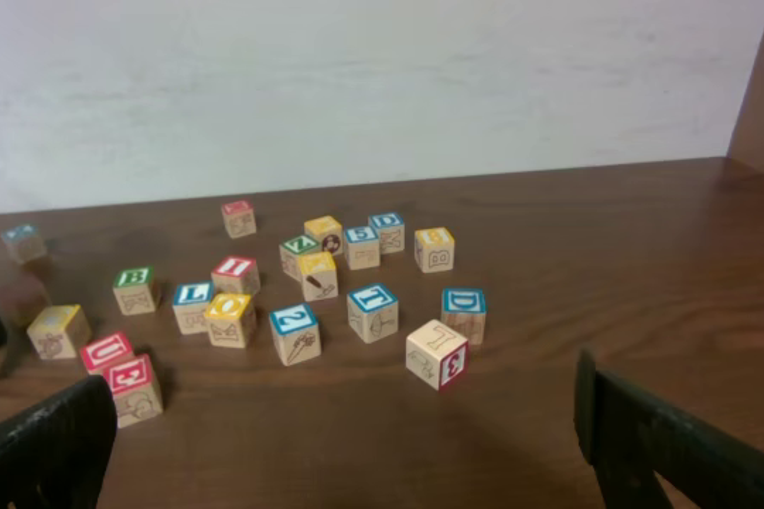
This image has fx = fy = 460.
**Question:** In image pixels, stepping by dx = x of the blue-faced cube at column 372, row 310 minus x of the pale yellow cube at column 58, row 331 moves you which way, right or left?
**Answer:** right

**Question:** If a robot used the pale yellow cube at column 58, row 331's position as its estimate of where the blue-faced cube at column 372, row 310 is, which way would that estimate be off in the image, right or left?
**Answer:** left

